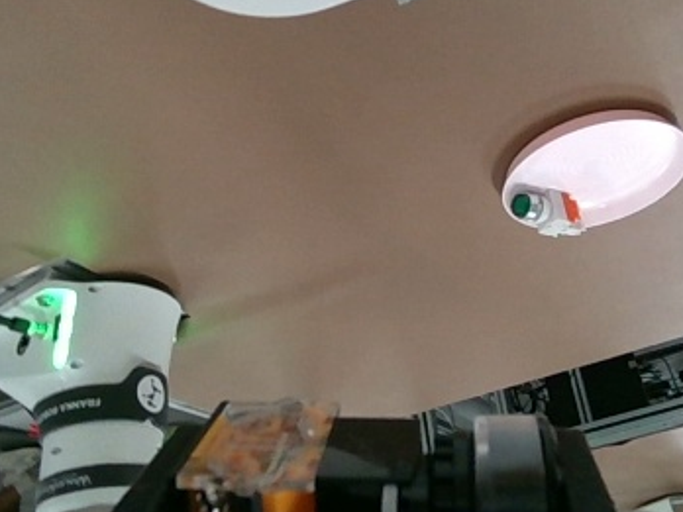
Report the depth value at point x=477, y=212.
A) 0.482 metres B) 0.780 metres C) 0.298 metres D) 0.184 metres
=> B
Relative to the camera, is point x=120, y=477 nearer than point x=438, y=4?
A) Yes B) No
=> B
Is point x=554, y=301 or is point x=366, y=426 the farther one from the camera?
A) point x=366, y=426 B) point x=554, y=301
=> B
What's the z-distance of point x=108, y=244 from the camera?
A) 0.261 metres B) 0.531 metres C) 0.757 metres D) 0.372 metres
=> C
I'm wondering how far point x=108, y=244 is from point x=366, y=426.
A) 0.655 metres B) 0.325 metres
=> A
what is distance between point x=477, y=212 and point x=120, y=477
A) 0.208 metres B) 0.428 metres
=> B
